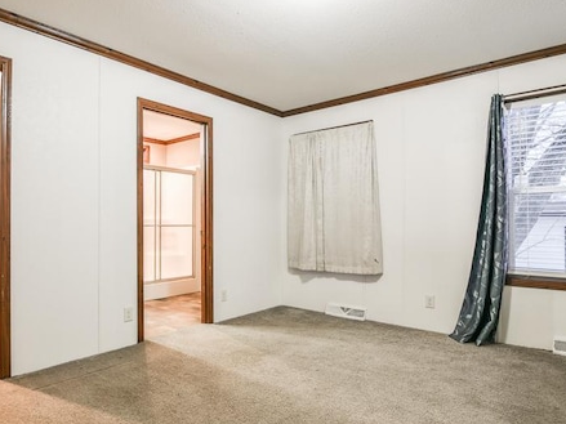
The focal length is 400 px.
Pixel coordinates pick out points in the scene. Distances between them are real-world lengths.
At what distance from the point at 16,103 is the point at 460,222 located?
372 centimetres

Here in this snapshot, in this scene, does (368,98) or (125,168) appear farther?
(368,98)

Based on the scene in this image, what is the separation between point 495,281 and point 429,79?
1905 mm

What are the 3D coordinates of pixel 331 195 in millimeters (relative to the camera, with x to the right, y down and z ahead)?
(517, -187, 4545)

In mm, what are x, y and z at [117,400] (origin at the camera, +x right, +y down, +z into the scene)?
(-948, 1077, 2225)

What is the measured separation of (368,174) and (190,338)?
2.40m

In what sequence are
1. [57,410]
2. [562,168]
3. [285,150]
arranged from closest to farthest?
1. [57,410]
2. [562,168]
3. [285,150]

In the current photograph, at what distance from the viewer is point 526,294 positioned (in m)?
3.57

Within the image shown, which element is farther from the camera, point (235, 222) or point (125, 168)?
point (235, 222)

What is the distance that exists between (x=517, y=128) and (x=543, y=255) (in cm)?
107

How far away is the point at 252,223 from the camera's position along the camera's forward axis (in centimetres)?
459

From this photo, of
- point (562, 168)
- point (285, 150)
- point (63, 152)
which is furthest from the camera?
point (285, 150)

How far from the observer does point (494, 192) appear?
11.7 ft

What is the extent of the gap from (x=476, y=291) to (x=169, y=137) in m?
5.17

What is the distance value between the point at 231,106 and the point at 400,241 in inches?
88.3

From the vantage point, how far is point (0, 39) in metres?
2.41

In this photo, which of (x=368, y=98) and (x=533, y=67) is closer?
(x=533, y=67)

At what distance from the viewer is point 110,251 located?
304 centimetres

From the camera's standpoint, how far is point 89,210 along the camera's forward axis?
2.90m

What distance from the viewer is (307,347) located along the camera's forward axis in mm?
3368

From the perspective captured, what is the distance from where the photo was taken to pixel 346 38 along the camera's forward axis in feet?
10.1

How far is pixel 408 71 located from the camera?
385cm

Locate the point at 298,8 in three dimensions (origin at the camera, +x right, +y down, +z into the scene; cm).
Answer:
(9, -131, 261)
